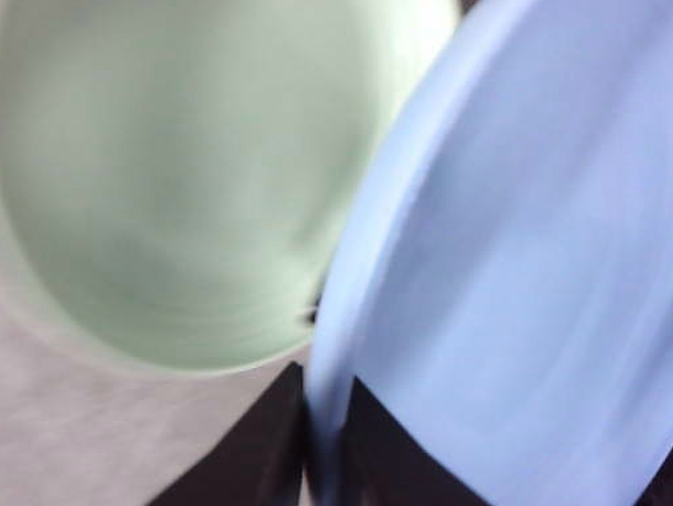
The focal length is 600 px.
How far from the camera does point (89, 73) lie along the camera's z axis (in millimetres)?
186

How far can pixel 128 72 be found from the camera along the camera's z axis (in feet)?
0.633

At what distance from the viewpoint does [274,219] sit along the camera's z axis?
0.260 meters

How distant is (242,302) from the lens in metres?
0.261

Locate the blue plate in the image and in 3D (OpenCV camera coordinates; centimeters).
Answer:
[543,295], at (5.9, 1.2, 17.3)

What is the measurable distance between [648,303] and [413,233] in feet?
0.355

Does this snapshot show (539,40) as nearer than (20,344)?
Yes

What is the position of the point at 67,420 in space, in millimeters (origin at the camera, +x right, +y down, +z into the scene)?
(-147, 92, 326)

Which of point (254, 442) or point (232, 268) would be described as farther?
point (232, 268)

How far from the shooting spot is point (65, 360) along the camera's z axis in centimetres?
32.9

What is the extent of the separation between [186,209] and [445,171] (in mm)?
121

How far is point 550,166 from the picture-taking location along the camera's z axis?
156 mm

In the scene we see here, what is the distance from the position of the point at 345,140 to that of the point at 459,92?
0.152m

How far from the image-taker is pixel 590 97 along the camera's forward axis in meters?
0.154

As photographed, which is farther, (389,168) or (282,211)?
(282,211)

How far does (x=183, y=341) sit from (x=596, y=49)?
17.6 centimetres

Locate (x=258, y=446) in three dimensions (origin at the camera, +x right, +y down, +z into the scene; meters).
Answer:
(-0.011, 0.028, 0.087)

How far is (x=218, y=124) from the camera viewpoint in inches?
8.73
